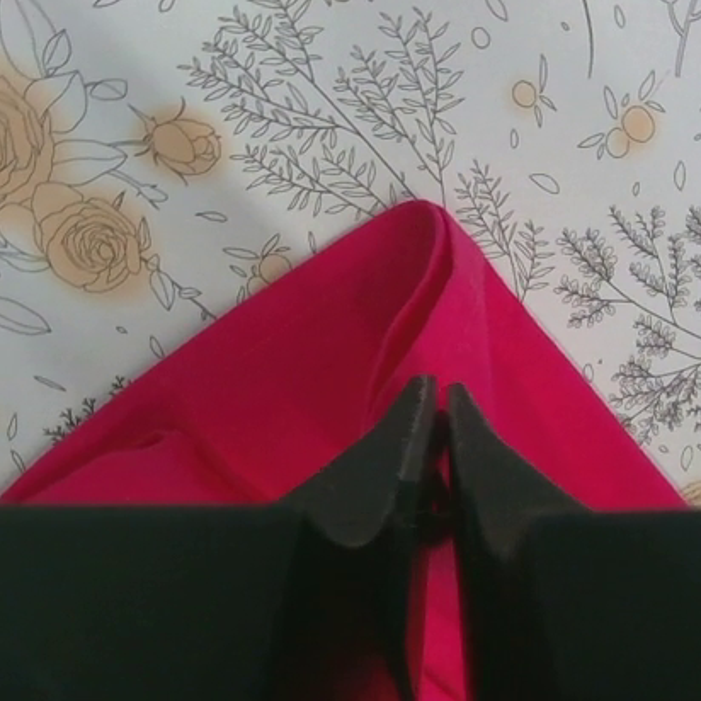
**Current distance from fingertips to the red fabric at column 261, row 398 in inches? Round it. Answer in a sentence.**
The red fabric is located 3 in from the end effector's fingertips.

